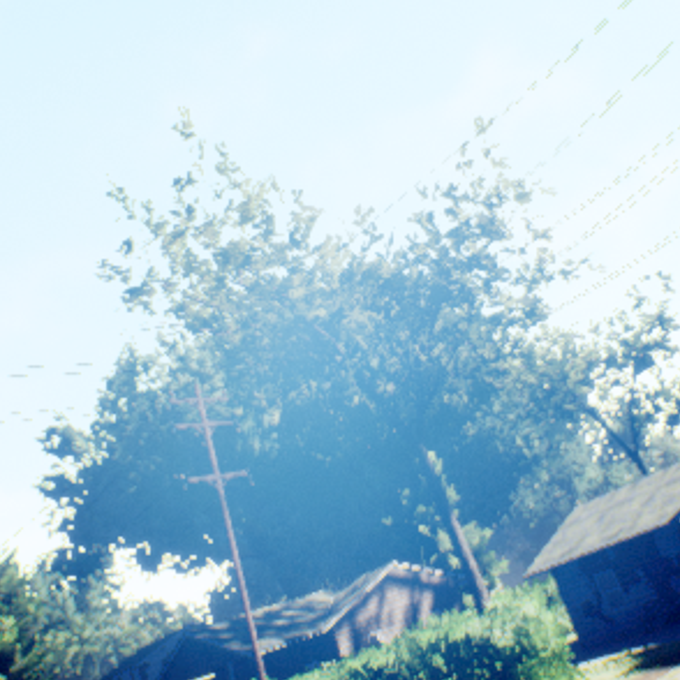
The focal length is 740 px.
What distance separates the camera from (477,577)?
114ft

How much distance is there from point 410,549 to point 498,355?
3165 centimetres

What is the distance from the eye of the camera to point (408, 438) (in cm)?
3786

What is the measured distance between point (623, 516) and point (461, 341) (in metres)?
10.8

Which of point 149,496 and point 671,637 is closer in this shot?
point 671,637

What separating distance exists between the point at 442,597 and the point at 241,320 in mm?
22098

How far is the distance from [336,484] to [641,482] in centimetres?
3517

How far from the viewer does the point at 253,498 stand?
238 feet

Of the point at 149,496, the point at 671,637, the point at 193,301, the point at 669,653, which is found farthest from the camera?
the point at 149,496

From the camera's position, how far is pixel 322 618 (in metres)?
42.0

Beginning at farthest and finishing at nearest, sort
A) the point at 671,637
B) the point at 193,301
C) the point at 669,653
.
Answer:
the point at 193,301 > the point at 671,637 > the point at 669,653

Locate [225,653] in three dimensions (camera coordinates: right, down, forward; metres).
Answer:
(-5.63, 15.65, 39.89)

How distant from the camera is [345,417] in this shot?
62898mm

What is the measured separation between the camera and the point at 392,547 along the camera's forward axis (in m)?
66.0

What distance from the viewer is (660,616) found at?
95.4 feet

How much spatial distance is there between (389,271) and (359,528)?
36607 millimetres

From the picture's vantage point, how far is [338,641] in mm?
41065

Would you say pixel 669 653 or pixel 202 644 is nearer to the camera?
pixel 669 653

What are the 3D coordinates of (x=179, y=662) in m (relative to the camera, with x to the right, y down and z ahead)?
(-8.61, 17.40, 43.28)

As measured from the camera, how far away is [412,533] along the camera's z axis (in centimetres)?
6395

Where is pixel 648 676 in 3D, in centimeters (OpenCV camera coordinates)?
(848, 905, 2076)

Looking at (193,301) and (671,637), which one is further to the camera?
(193,301)

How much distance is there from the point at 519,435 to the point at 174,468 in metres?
32.5
